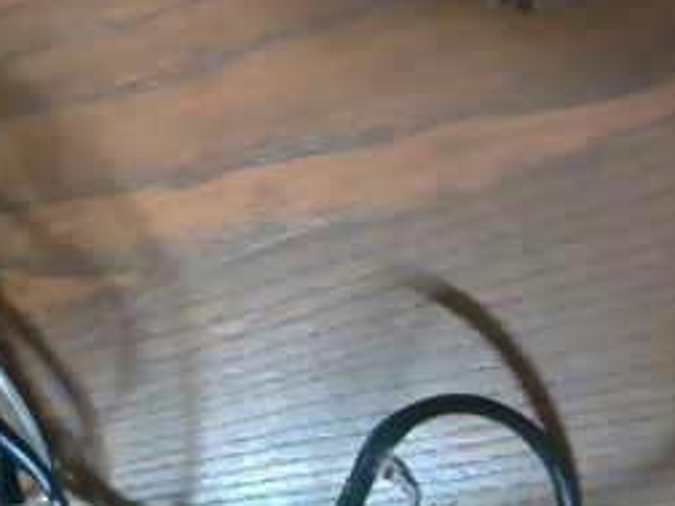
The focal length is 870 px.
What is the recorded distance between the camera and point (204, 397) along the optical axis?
0.725ft

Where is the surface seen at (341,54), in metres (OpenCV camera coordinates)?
(0.000, -0.046, 0.211)

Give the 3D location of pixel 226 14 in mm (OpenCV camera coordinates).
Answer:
(-27, -58, 212)

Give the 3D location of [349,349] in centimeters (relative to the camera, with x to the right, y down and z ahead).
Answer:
(0.2, 2.3, 21.6)

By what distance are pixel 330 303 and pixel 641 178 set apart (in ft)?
0.234

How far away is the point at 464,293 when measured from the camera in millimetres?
212

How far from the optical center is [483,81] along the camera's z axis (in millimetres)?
208

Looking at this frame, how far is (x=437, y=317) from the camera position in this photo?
0.213 m

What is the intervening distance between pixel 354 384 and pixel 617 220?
68 millimetres

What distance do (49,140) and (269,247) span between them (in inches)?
2.54

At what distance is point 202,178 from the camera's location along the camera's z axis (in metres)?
0.216

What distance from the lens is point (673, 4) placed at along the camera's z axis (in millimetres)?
203

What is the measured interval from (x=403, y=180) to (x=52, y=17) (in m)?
0.098

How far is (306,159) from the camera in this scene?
0.700ft

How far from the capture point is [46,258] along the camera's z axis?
223 mm

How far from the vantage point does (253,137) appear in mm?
214

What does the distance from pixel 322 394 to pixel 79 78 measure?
10.1 centimetres

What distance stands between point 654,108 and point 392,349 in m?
0.076
